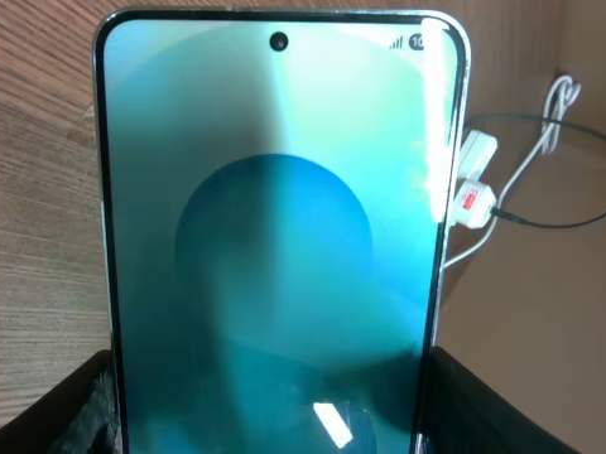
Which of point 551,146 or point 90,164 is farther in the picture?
point 551,146

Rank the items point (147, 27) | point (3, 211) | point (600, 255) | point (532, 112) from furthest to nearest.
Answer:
point (600, 255)
point (532, 112)
point (3, 211)
point (147, 27)

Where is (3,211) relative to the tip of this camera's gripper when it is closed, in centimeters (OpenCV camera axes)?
(-10.3, -4.0, 4.8)

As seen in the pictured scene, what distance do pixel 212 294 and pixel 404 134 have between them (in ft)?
0.153

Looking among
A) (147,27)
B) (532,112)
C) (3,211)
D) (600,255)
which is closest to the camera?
(147,27)

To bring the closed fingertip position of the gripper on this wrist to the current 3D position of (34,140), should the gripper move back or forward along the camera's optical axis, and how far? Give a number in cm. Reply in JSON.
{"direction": "forward", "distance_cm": 4.5}

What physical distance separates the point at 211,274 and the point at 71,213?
0.119 m

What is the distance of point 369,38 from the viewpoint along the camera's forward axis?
7.1cm

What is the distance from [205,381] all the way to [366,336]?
0.034 meters

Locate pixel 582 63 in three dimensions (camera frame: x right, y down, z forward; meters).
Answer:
(0.397, -0.233, 0.613)

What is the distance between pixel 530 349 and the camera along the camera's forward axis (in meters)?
0.778

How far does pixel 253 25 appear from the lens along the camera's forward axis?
0.224 ft

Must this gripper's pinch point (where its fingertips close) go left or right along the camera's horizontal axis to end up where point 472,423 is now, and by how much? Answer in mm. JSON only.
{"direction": "right", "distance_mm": 36}

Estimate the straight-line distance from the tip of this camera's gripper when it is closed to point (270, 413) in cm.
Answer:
1.2

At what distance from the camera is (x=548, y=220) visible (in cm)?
82.3

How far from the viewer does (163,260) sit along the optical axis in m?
0.075

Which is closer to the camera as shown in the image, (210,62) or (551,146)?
(210,62)

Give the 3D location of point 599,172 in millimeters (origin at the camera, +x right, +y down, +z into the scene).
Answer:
(552, -103, 807)

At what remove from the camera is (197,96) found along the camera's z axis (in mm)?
70

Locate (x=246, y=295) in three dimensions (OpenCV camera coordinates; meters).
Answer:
(-0.011, 0.013, 0.079)

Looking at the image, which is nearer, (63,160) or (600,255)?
(63,160)

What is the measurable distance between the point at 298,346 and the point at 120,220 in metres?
0.042

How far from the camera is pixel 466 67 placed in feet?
0.249

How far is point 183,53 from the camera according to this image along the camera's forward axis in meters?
0.068

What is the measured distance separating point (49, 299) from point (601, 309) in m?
0.862

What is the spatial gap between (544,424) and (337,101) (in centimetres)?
87.2

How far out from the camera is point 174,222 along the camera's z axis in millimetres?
74
